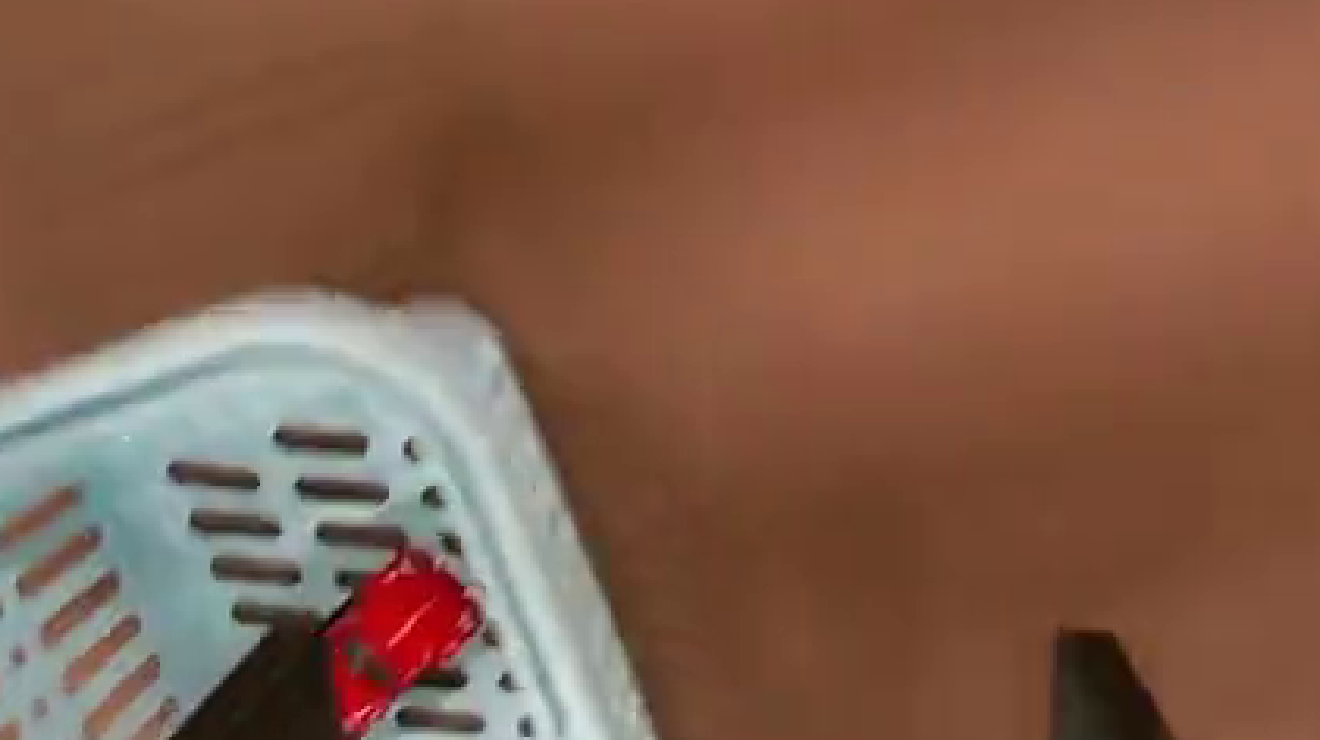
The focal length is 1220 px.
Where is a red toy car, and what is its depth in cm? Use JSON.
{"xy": [409, 619], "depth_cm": 47.4}
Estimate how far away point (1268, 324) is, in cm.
49.0
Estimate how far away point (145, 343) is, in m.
0.311
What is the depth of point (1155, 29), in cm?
47.1
